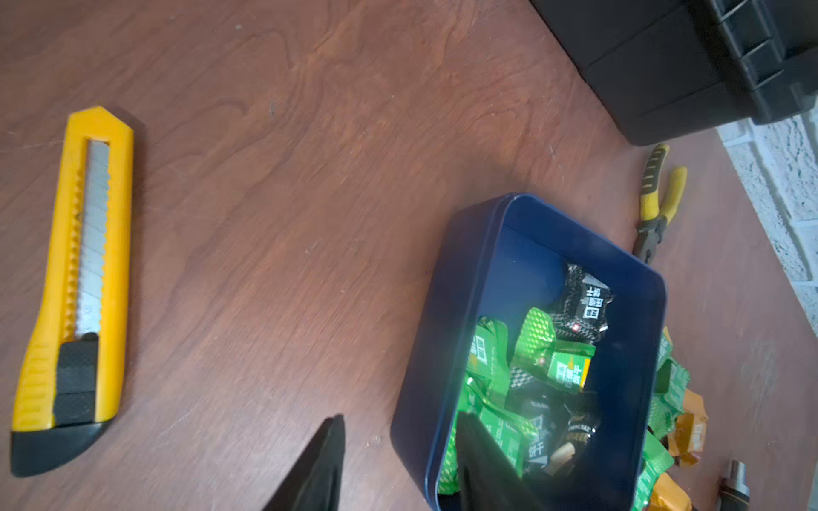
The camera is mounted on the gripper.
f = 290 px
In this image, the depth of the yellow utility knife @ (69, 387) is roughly 0.13 m.
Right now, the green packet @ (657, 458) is 0.37 m from the gripper tips.
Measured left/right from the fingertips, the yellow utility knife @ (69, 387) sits 0.15 m left.
